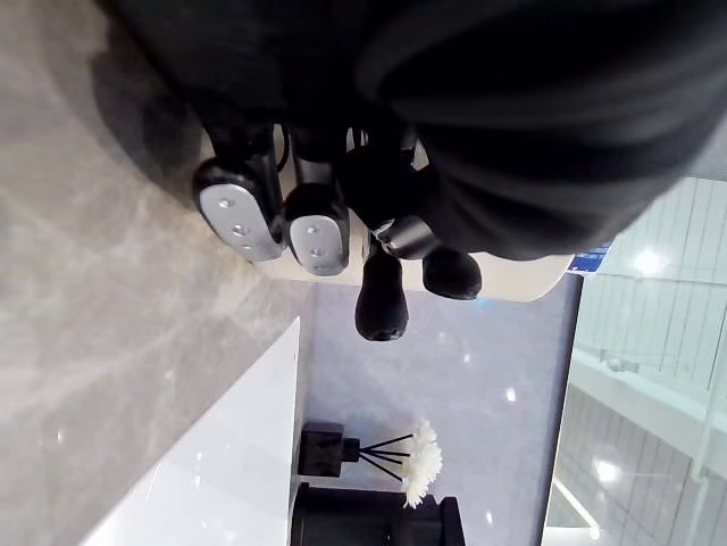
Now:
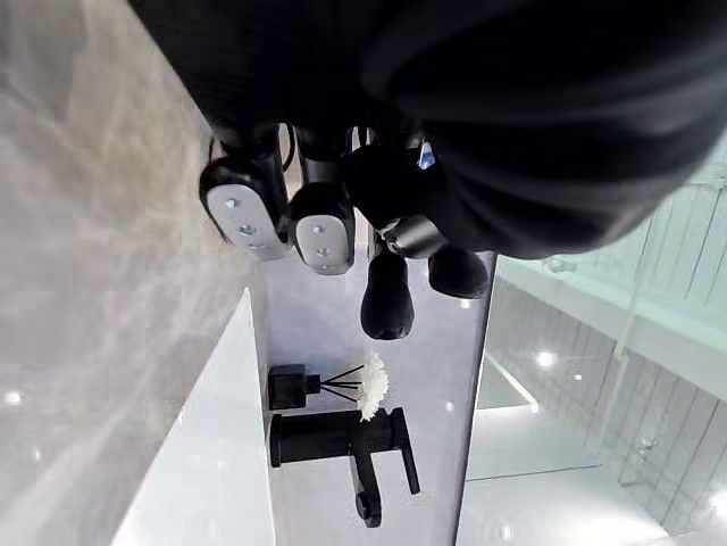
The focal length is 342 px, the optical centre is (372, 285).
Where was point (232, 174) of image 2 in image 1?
on the gripper
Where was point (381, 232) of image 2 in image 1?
on the gripper
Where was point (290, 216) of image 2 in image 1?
on the gripper
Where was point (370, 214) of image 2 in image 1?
on the gripper
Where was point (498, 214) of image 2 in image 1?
on the gripper
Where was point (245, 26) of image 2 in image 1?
on the gripper
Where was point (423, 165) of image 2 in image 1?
on the gripper
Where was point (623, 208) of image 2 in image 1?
on the gripper
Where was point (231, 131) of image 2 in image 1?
on the gripper
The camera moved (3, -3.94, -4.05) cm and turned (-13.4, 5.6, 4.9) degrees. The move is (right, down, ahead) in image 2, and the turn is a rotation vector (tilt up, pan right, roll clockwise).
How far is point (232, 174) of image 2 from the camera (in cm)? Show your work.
Same point in image 1: it moves with the camera, so can't triangulate
Depth ≈ 8.3 cm
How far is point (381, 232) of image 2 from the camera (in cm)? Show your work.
Same point in image 1: it moves with the camera, so can't triangulate
Depth ≈ 9.2 cm
